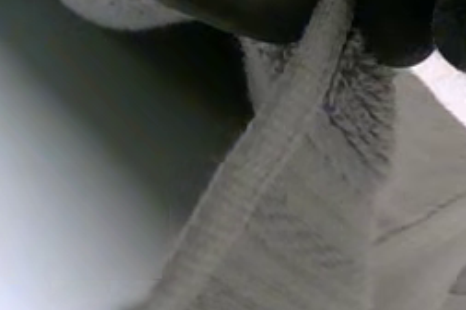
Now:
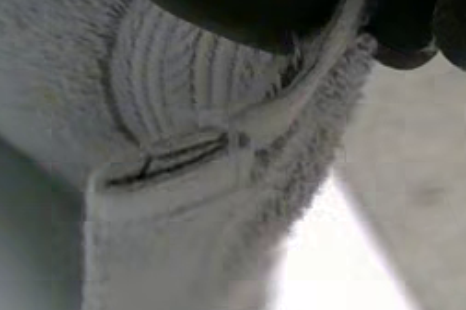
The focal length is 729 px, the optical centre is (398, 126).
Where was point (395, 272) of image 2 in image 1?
out of view
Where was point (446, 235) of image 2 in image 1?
out of view
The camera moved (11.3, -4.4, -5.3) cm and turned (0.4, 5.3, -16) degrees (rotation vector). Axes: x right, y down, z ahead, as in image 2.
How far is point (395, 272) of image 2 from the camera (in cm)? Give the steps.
In image 1: out of view, so can't triangulate
Estimated depth ≈ 70.1 cm
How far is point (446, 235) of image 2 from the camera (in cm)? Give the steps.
In image 1: out of view, so can't triangulate
Estimated depth ≈ 68.8 cm
